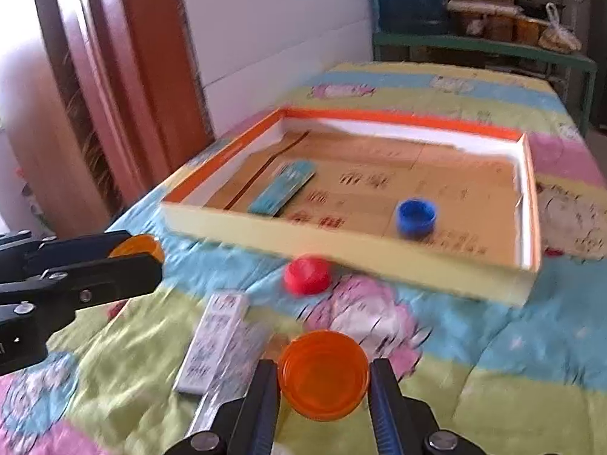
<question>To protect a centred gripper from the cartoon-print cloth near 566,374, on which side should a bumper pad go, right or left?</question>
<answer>right</answer>
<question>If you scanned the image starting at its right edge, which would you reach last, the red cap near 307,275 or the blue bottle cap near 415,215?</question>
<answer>the red cap</answer>
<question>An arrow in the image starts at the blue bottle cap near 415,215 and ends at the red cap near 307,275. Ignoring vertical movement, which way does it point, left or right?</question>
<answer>left</answer>
